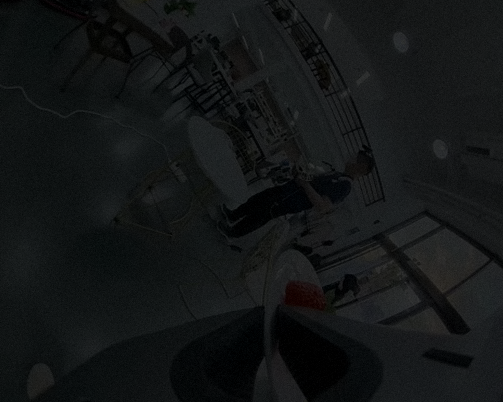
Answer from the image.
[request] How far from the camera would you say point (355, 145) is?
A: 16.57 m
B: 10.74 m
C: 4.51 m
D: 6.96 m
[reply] C
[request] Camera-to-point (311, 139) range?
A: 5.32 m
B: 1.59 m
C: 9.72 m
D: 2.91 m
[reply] A
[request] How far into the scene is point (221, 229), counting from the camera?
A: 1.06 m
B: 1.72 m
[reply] B
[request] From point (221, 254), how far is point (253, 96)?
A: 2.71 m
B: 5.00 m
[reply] B
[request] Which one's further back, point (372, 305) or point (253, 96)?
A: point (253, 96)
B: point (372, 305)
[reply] A
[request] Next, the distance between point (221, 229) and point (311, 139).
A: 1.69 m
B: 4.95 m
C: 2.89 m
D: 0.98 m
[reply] B
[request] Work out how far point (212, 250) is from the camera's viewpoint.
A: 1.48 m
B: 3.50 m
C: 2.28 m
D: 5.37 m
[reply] A
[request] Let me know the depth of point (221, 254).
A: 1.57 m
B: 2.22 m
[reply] A
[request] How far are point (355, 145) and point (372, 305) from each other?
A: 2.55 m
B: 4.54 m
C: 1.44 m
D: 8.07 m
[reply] B
